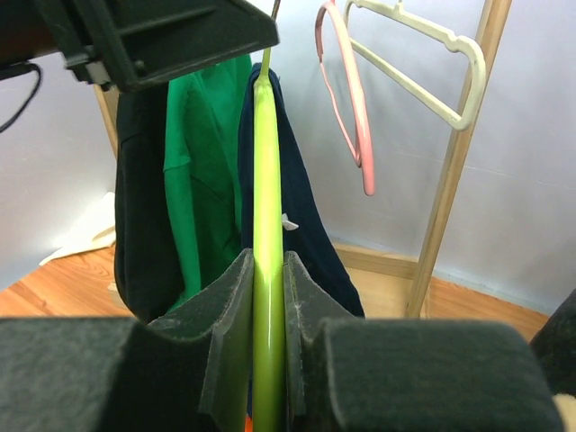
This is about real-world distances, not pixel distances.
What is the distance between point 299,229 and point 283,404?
170 millimetres

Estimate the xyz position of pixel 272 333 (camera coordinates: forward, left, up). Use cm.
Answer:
(11.4, 0.4, -3.9)

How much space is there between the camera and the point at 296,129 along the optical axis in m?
0.753

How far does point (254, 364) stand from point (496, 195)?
628 mm

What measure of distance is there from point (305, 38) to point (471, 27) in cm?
27.6

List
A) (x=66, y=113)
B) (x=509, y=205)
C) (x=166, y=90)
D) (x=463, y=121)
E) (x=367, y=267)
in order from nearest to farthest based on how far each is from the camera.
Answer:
(x=463, y=121), (x=166, y=90), (x=509, y=205), (x=367, y=267), (x=66, y=113)

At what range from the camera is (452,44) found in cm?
29.7

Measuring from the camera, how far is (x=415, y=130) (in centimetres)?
62.2

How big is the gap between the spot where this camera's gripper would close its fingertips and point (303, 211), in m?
0.121

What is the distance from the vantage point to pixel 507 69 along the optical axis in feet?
1.667

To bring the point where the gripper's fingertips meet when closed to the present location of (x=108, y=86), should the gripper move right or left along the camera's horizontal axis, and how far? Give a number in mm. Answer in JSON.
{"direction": "left", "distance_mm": 80}

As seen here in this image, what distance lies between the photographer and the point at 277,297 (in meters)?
0.123

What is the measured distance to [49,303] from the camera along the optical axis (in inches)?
26.97

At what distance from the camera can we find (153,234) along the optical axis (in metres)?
0.341

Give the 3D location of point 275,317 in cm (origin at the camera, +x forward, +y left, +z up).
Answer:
(11.8, 0.3, -3.5)

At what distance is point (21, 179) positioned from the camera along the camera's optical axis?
2.424ft

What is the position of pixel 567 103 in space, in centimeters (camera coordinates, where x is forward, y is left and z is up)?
(49.2, -40.1, 15.6)

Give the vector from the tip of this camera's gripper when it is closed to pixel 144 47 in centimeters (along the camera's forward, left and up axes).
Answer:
(1.7, 6.1, 9.9)

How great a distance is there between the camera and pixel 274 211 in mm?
147

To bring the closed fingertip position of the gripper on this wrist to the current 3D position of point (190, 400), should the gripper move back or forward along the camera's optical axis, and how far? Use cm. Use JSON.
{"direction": "back", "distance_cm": 9.4}

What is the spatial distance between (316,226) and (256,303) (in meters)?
0.157

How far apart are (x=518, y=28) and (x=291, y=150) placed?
0.447 meters

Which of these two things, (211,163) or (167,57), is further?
(211,163)

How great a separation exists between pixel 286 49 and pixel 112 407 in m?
0.723

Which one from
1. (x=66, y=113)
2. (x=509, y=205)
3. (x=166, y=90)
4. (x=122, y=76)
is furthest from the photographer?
(x=66, y=113)

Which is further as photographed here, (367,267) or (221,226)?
(367,267)

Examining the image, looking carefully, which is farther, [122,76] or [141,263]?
[141,263]
